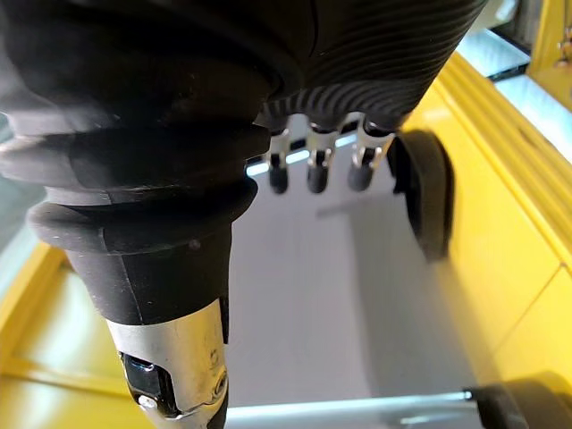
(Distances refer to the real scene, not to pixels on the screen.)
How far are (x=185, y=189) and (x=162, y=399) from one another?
0.069m

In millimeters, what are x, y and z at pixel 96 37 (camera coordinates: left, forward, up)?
(26, 38, 27)

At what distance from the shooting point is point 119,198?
2.25 inches

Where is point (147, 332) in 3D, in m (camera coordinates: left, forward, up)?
(0.036, 0.074, -0.029)

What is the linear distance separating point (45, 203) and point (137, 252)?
27 mm

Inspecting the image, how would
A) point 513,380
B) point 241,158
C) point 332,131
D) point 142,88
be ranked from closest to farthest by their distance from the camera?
1. point 142,88
2. point 241,158
3. point 332,131
4. point 513,380

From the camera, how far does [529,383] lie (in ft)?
0.615

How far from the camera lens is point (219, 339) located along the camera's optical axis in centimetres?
8.8

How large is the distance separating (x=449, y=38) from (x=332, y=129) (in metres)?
0.069

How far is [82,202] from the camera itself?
0.187 ft

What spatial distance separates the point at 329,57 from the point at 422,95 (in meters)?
0.046

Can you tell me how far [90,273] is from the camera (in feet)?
0.214

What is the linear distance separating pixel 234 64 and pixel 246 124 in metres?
0.014

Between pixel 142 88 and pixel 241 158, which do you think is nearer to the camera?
pixel 142 88

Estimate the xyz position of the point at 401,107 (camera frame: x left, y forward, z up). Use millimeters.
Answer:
(-43, 96, 42)

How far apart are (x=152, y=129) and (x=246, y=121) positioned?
21 millimetres

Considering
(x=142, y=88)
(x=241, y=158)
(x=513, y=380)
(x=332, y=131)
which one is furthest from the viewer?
(x=513, y=380)

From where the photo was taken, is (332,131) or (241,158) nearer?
(241,158)

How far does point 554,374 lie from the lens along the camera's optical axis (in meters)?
0.179

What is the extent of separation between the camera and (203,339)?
0.268 feet

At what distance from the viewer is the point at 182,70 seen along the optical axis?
1.75 inches

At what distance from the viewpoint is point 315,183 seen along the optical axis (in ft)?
0.664

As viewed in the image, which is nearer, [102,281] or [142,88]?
[142,88]
